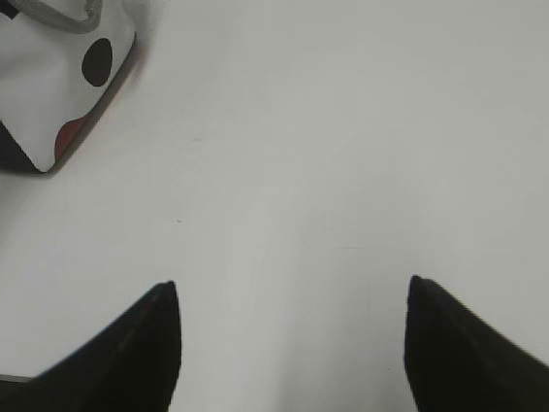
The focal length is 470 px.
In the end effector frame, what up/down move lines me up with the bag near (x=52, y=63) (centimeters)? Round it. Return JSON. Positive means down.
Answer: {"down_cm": -2}
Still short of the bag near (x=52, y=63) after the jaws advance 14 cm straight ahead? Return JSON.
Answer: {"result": true}
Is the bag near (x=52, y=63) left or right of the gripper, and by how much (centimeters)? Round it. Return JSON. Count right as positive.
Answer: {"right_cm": -20}
